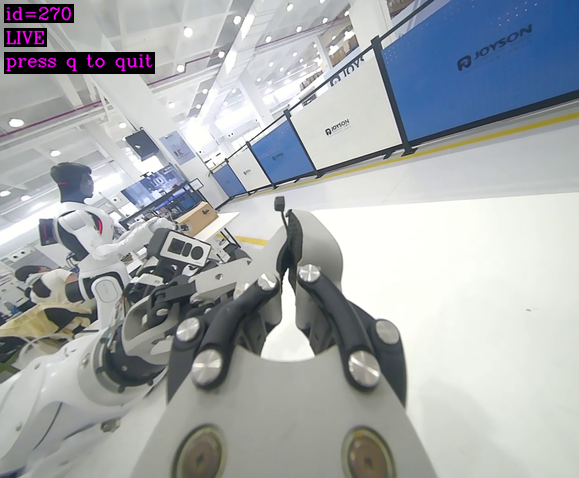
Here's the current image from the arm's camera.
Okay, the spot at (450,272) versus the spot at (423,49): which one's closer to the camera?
the spot at (450,272)
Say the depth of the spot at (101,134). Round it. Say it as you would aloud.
four hundred eighty centimetres
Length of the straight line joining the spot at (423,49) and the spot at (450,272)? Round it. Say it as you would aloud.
two hundred twenty-one centimetres
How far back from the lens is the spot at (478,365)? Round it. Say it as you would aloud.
twenty-one centimetres
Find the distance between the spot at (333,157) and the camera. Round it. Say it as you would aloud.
two hundred eighty-five centimetres
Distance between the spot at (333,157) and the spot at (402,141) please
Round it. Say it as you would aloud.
eighty-nine centimetres
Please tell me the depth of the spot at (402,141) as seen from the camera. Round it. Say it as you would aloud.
two hundred twenty centimetres
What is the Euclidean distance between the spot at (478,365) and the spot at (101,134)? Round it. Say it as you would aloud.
seven hundred four centimetres
